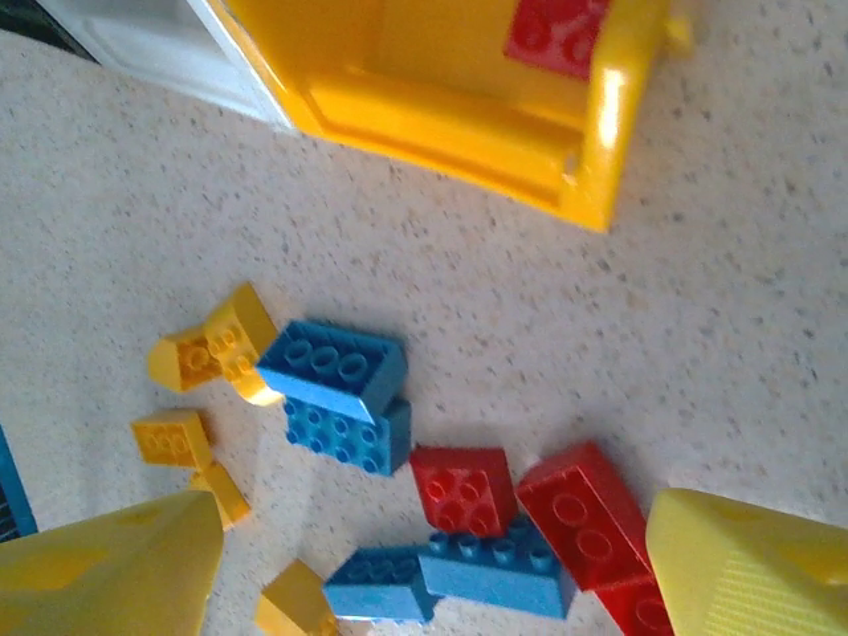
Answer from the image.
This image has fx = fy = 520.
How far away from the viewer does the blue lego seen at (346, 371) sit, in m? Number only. 0.232
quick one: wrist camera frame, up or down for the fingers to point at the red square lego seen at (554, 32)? up
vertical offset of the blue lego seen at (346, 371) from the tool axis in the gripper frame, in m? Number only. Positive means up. -0.050
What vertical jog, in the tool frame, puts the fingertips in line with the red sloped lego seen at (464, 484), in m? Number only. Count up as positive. -0.082
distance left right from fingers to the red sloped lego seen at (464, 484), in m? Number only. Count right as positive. 0.014
